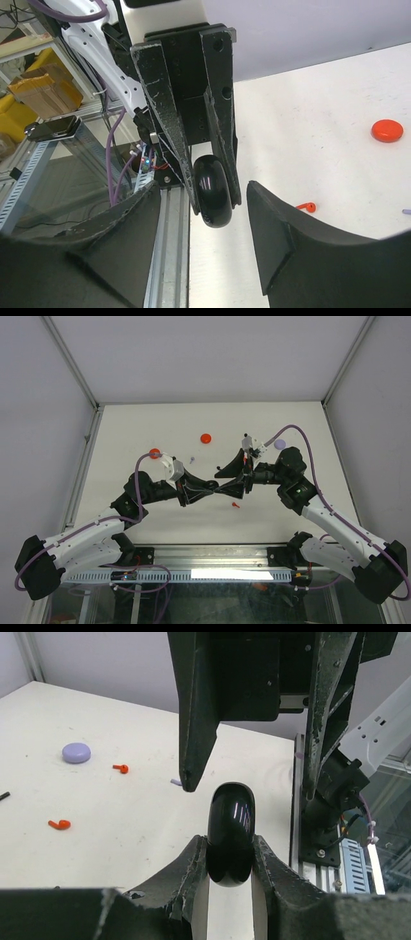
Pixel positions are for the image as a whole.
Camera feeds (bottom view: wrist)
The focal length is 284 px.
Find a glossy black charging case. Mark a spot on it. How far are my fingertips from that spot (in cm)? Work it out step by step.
Where the fingertips would meet: pixel (231, 842), depth ≈ 14.9 cm
Glossy black charging case: pixel (230, 834), depth ≈ 11.6 cm
Forward = object depth - fingertip depth = 11.6 - 14.9 = -3.3 cm
Right of the fingertips ≈ 0.0 cm
Down from the fingertips ≈ -0.7 cm
Total distance = √(forward² + right² + down²) = √((-3.3)² + 0.0² + (-0.7)²) = 3.4 cm
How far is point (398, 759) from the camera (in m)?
0.738
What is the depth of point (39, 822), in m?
0.437
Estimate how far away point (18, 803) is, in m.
0.455
